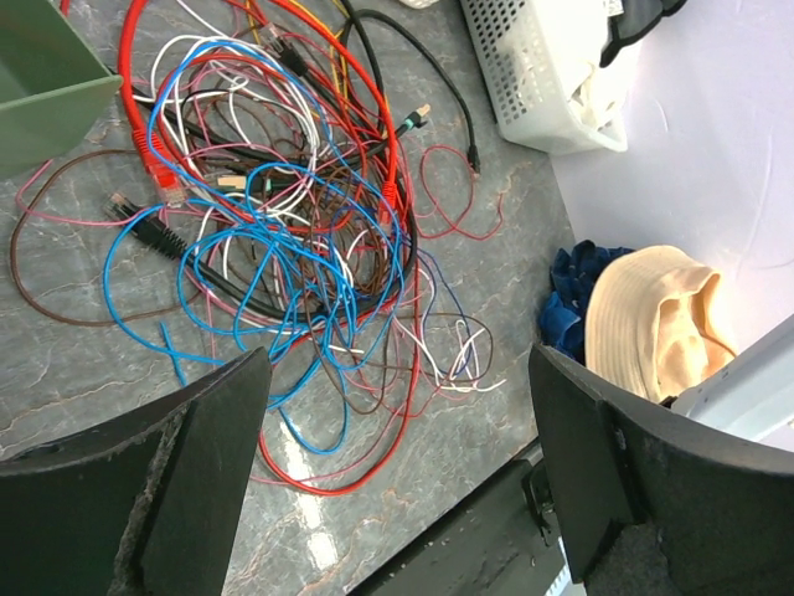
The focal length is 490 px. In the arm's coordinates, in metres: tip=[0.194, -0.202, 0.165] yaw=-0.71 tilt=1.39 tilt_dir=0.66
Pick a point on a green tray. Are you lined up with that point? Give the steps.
Green tray: pixel (51, 56)
Where the gripper would land if it went straight down: (175, 423)
Error right in the picture ≈ -0.101 m
Error up in the picture ≈ 0.142 m
Picture right, in the arm's axes = (cos(yaw), sin(yaw)) = (cos(-0.71), sin(-0.71)) = (0.758, -0.652)
Picture up, in the arm's axes = (-sin(yaw), cos(yaw)) = (0.652, 0.758)
Move = error right × picture right + error up × picture up = -0.101 × (0.758, -0.652) + 0.142 × (0.652, 0.758) = (0.016, 0.173) m
New position = tip + move = (0.194, -0.202) + (0.016, 0.173) = (0.210, -0.029) m
Length of the move = √(0.016² + 0.173²) = 0.174 m
Lined up (within 0.02 m)? 0.174 ≥ 0.02, so no
